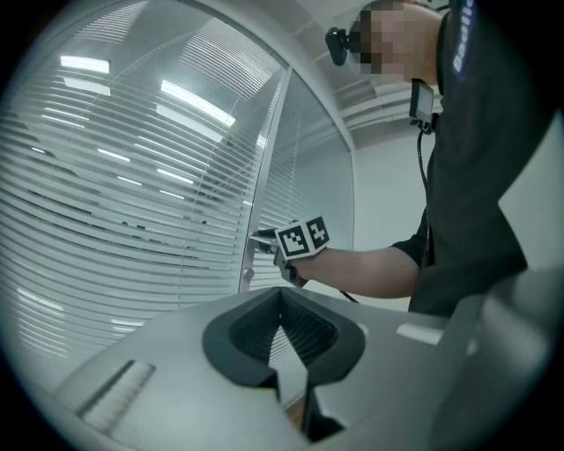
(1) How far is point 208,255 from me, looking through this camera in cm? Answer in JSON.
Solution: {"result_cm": 25.8}
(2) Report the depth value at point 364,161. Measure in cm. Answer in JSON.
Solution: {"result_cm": 106.9}
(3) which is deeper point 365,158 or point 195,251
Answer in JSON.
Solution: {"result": "point 365,158"}
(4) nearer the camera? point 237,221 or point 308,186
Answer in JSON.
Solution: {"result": "point 237,221"}
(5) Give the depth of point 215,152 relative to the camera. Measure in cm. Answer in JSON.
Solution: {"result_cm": 26.8}
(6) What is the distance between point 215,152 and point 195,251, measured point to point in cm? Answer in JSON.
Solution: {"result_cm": 22.5}
